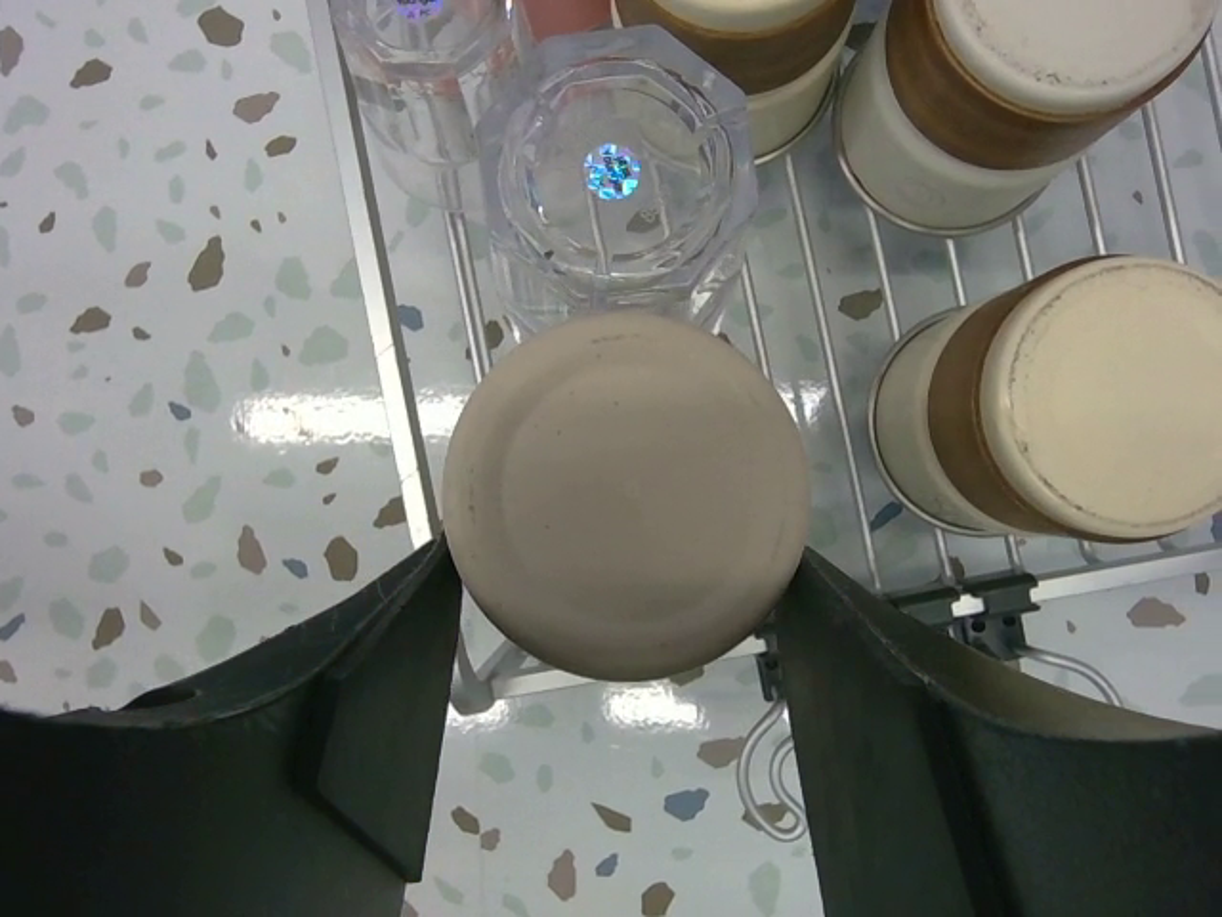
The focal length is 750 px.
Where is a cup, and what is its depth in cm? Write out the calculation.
Location: (1051, 409)
Opposite edges: (1046, 274), (1046, 533)
Apparent size = 533 − 274 = 259 px
Real size ≈ 6.3 cm
Distance from the camera = focal length × real size / apparent size = 750 × 6.3 / 259 = 18.2 cm
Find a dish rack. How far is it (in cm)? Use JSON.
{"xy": [837, 281], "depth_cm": 29.8}
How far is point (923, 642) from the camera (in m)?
0.09
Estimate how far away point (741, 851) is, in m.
0.30
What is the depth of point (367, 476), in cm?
31.4
